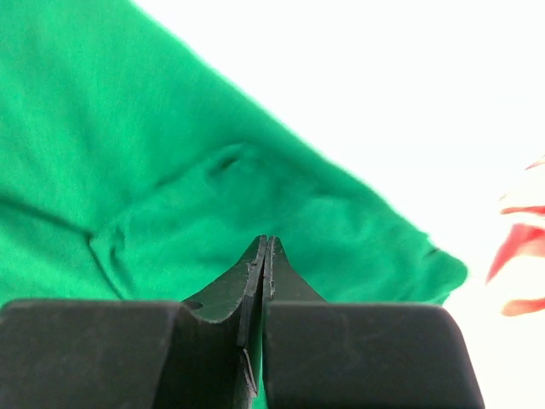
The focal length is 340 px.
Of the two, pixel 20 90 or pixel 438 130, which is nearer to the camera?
pixel 20 90

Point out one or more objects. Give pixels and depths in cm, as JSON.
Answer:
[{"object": "green cloth", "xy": [128, 153], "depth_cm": 14.9}]

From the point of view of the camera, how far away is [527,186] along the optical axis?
0.232m

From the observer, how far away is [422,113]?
195mm

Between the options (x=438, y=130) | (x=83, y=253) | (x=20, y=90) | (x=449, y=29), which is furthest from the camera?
(x=438, y=130)

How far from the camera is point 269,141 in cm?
16.8

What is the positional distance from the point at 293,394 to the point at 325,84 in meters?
0.160

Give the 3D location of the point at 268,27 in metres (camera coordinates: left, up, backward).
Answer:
(0.005, 0.078, -0.149)

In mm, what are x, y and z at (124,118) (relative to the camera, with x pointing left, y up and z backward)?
(66, 36, -143)

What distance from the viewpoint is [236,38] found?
0.146m

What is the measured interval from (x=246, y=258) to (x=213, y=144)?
6.9 centimetres

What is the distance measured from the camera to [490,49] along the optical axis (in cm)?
19.2

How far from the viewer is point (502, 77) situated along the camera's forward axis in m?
0.204

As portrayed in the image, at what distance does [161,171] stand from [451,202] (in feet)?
0.632

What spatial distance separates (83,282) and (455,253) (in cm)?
25.1

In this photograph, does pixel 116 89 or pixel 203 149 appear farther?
pixel 203 149

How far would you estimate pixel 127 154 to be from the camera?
0.149 m

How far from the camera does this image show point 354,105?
0.178 metres
